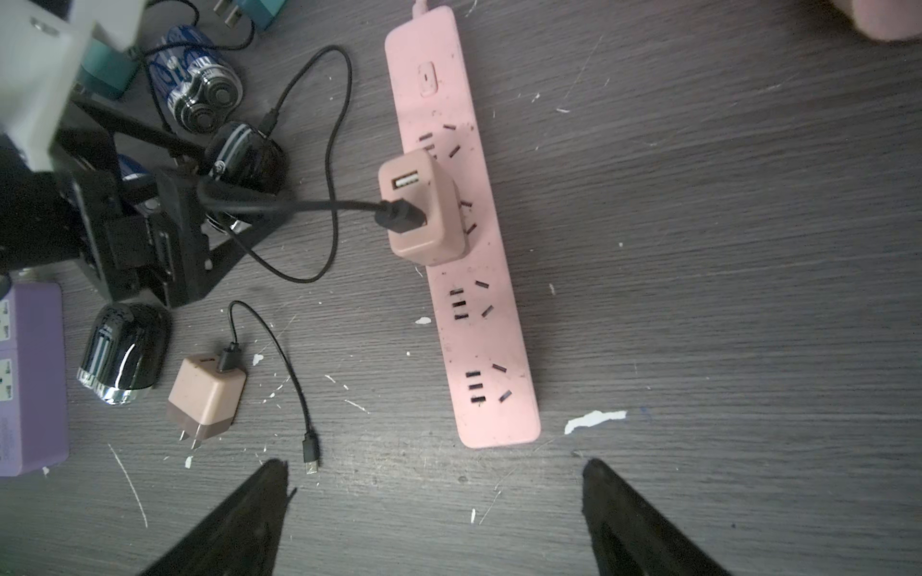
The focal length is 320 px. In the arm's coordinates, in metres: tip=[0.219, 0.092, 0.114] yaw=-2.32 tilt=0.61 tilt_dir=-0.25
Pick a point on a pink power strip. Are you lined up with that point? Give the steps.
Pink power strip: at (491, 387)
Where the gripper would land if it went straight down: (493, 403)
Error right in the picture ≈ 0.000 m
Error up in the picture ≈ 0.008 m
Picture right, in the arm's axes = (cos(yaw), sin(yaw)) = (cos(-2.32), sin(-2.32)) = (-0.681, -0.732)
Picture up, in the arm's axes = (-sin(yaw), cos(yaw)) = (0.732, -0.681)
Move = error right × picture right + error up × picture up = 0.000 × (-0.681, -0.732) + 0.008 × (0.732, -0.681) = (0.006, -0.005) m
Target = tip + move = (0.219, 0.092) + (0.006, -0.005) = (0.225, 0.087) m
Distance to move = √(0.006² + (-0.005)²) = 0.008 m
Lined up (within 0.02 m)? 0.008 < 0.02, so yes
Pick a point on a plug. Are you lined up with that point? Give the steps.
Plug: at (206, 390)
Where the gripper would land if it went straight down: (493, 403)
Error right in the picture ≈ -0.203 m
Error up in the picture ≈ -0.010 m (measured in the arm's xy plane; from this camera angle, the point appears above the landing spot)
Picture right, in the arm's axes = (cos(yaw), sin(yaw)) = (cos(-2.32), sin(-2.32)) = (-0.681, -0.732)
Picture up, in the arm's axes = (-sin(yaw), cos(yaw)) = (0.732, -0.681)
Move = error right × picture right + error up × picture up = -0.203 × (-0.681, -0.732) + (-0.010) × (0.732, -0.681) = (0.131, 0.155) m
Target = tip + move = (0.219, 0.092) + (0.131, 0.155) = (0.350, 0.247) m
Distance to move = √(0.131² + 0.155²) = 0.203 m
Lined up (within 0.02 m)? 0.203 ≥ 0.02, so no
